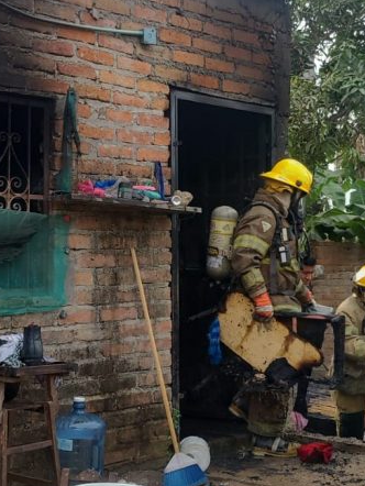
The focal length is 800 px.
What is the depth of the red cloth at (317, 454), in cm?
612.5
